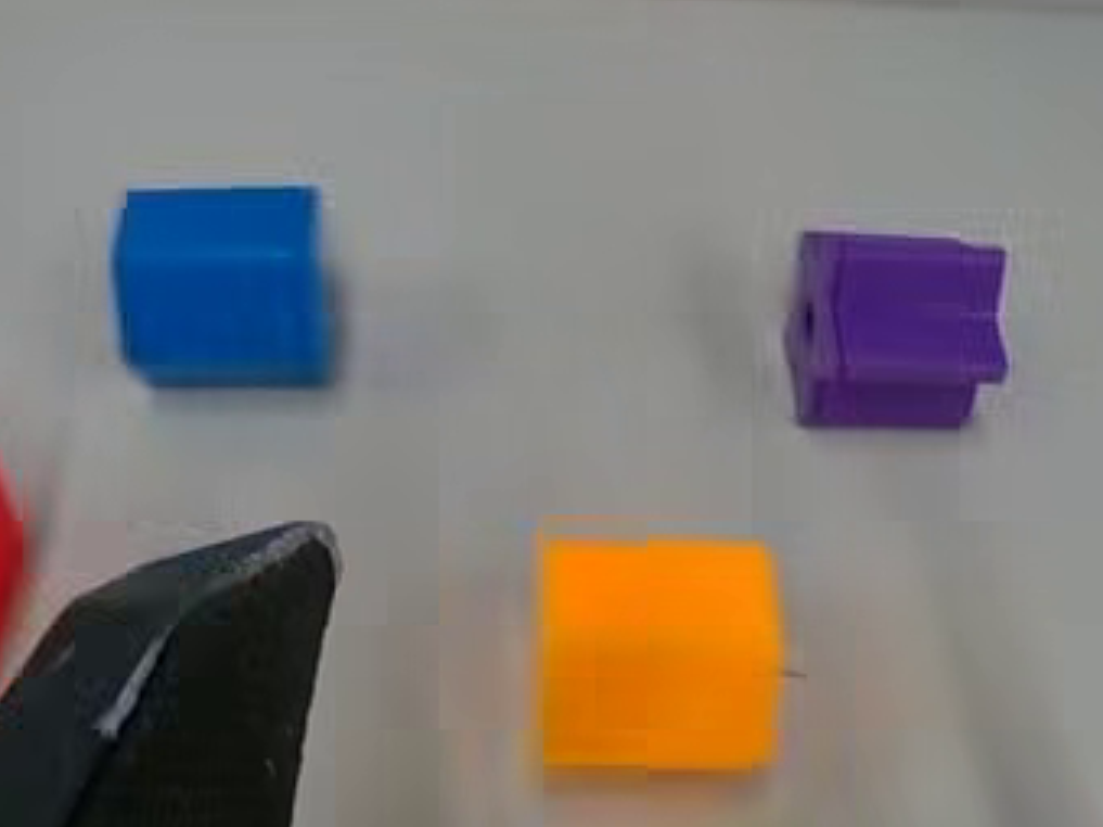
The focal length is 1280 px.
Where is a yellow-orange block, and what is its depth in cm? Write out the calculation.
Location: (658, 649)
Opposite edges: (538, 656), (785, 656)
Span in pixels = 785 - 538 = 247 px
True span ~ 3.1 cm
Distance = focal length * true span / span in pixels = 1280 * 3.1 / 247 = 16.1 cm
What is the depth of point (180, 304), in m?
0.20
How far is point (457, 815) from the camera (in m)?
0.18
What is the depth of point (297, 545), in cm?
9.6
